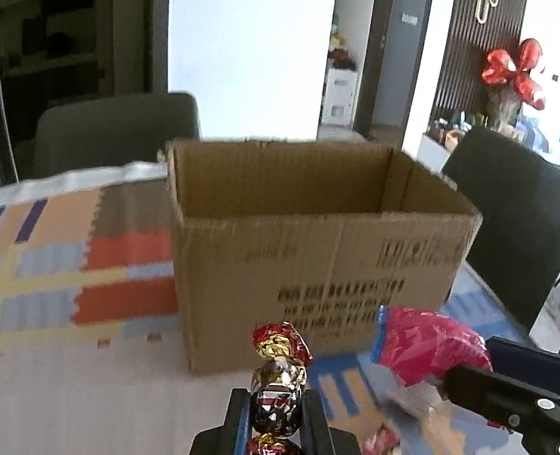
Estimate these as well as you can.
Query: Say the depth of pixel <501, 61>. I need it in cm. Format: JSON
Result: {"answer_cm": 210.2}
Query: Distance of pixel <140, 78> relative to pixel <332, 441> (cm)? Format: JSON
Result: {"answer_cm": 157.5}
Query: Find the depth of pixel <140, 78>. I need it in cm. Format: JSON
Result: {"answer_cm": 137.5}
Query: Figure out whether pixel <429, 419> or pixel <487, 69> is nearer the camera. Format: JSON
Result: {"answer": "pixel <429, 419>"}
Query: Give an estimate of the distance between pixel <429, 419> and pixel <501, 61>. I need it in cm. Format: JSON
Result: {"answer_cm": 270.3}
Query: Would you say pixel <224, 303> sits under 17 centimetres away from the camera? Format: JSON
Result: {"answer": false}
